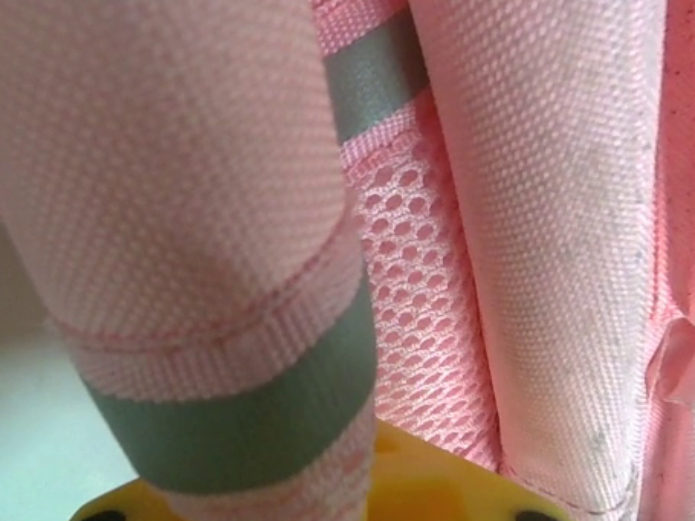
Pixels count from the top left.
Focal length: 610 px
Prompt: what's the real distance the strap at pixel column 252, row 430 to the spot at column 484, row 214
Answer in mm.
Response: Approximately 46 mm.

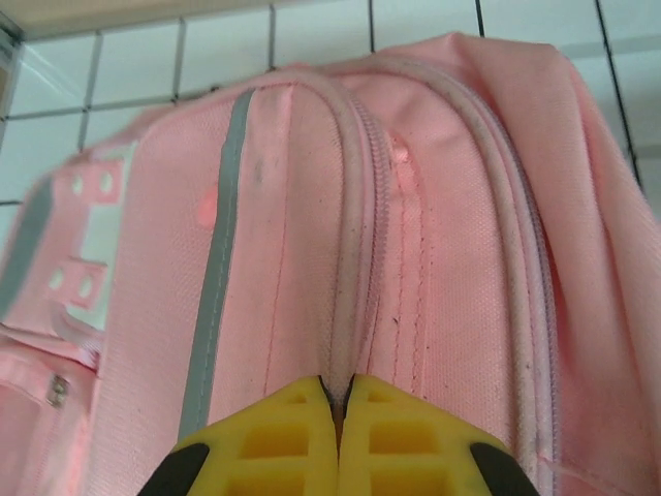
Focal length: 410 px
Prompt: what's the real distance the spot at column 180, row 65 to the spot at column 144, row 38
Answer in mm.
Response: Approximately 63 mm.

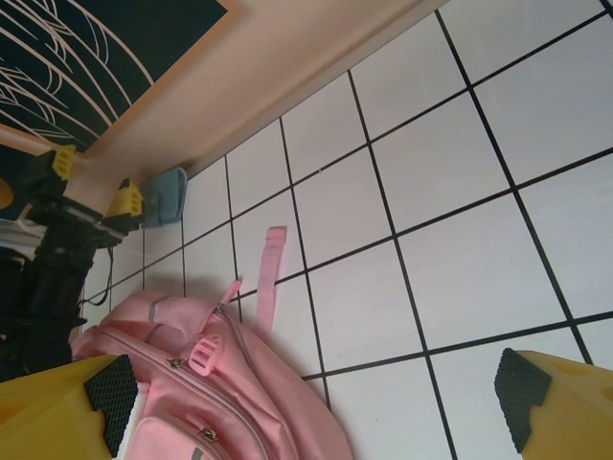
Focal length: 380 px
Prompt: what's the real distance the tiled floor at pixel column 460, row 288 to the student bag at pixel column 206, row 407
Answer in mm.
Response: Approximately 244 mm.

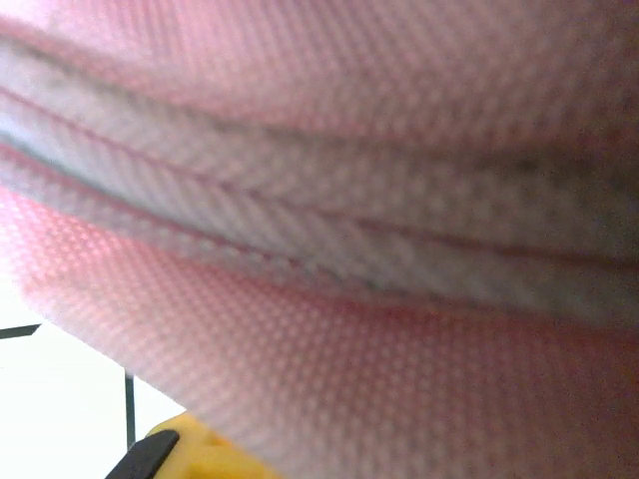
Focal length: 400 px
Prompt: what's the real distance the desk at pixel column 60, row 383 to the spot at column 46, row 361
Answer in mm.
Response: Approximately 11 mm.

